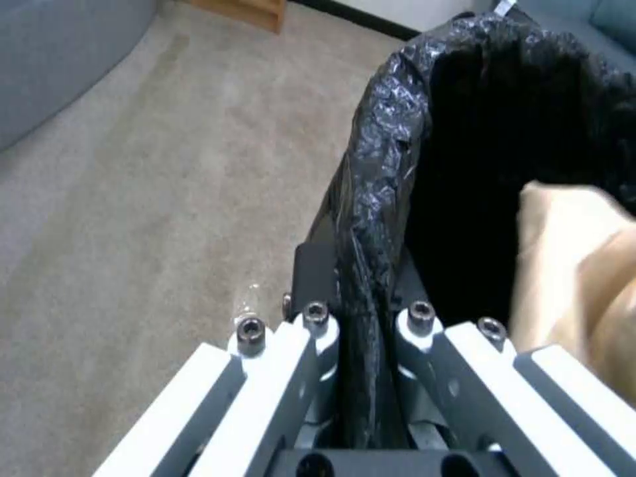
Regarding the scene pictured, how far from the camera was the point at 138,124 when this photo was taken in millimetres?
759

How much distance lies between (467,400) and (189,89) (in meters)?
0.97

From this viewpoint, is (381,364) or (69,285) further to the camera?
(69,285)

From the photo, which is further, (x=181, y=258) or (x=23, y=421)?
(x=181, y=258)

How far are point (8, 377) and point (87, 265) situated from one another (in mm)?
156

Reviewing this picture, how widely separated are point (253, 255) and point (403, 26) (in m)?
1.26

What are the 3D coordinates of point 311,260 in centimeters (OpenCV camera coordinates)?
(-0.3, 0.6, 11.1)

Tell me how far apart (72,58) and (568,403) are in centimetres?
94.5

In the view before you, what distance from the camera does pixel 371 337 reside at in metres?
0.09

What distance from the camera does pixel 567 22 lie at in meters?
1.13

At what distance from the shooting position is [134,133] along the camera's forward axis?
742 mm

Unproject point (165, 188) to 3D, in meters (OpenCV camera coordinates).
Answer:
(-0.321, -0.077, 0.677)

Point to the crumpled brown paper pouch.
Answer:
(577, 258)

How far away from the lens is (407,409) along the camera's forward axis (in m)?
0.09

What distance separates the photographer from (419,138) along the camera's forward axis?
12.2 centimetres

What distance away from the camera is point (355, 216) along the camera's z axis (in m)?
0.10

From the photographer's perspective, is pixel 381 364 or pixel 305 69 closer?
pixel 381 364

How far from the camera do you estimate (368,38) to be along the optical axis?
144.7cm
